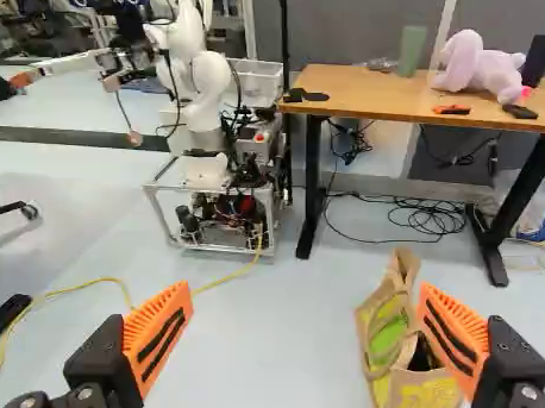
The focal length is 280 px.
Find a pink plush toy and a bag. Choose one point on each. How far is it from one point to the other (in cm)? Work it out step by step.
Pink plush toy: at (474, 69), depth ~ 91.9 cm
Bag: at (415, 396), depth ~ 68.5 cm
Offset in the image plane ~ 97.3 cm
Depth offset = 91.9 - 68.5 = 23.4 cm
Straight-line distance = sqrt(offset in the image plane**2 + depth offset**2) = sqrt(97.3**2 + 23.4**2) = 100.1 cm
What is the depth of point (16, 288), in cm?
121.3
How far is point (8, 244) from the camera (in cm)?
141.6
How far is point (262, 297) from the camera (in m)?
1.193
